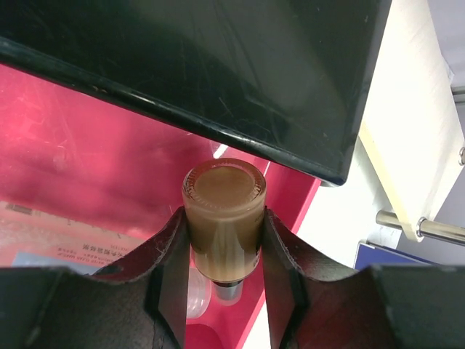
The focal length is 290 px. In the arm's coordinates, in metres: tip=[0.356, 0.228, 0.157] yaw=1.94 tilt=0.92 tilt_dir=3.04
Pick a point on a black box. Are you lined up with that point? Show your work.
Black box: pixel (218, 58)
Spot straight below the gripper: (227, 214)
Gap right in the image ≈ -0.028 m
Gap up in the image ≈ 0.063 m
Image right, in the arm's axes = (cos(yaw), sin(yaw)) = (cos(1.94), sin(1.94)) = (-0.361, 0.933)
Image up, in the arm's axes = (-sin(yaw), cos(yaw)) = (-0.933, -0.361)
Move = gap right × image right + gap up × image up = -0.028 × (-0.361, 0.933) + 0.063 × (-0.933, -0.361) = (-0.049, -0.049) m
New position = tip + move = (0.356, 0.228) + (-0.049, -0.049) = (0.307, 0.179) m
Length of the move = √((-0.049)² + (-0.049)²) = 0.069 m
Lined up (within 0.02 m)? 0.069 ≥ 0.02, so no
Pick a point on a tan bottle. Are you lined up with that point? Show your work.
Tan bottle: pixel (224, 196)
Spot straight below the gripper: (227, 214)
Gap right in the image ≈ -0.015 m
Gap up in the image ≈ 0.013 m
Image right, in the arm's axes = (cos(yaw), sin(yaw)) = (cos(1.94), sin(1.94)) = (-0.361, 0.933)
Image up, in the arm's axes = (-sin(yaw), cos(yaw)) = (-0.933, -0.361)
Move = gap right × image right + gap up × image up = -0.015 × (-0.361, 0.933) + 0.013 × (-0.933, -0.361) = (-0.007, -0.019) m
New position = tip + move = (0.356, 0.228) + (-0.007, -0.019) = (0.349, 0.209) m
Length of the move = √((-0.007)² + (-0.019)²) = 0.02025 m
Lined up (within 0.02 m)? 0.02025 ≥ 0.02, so no
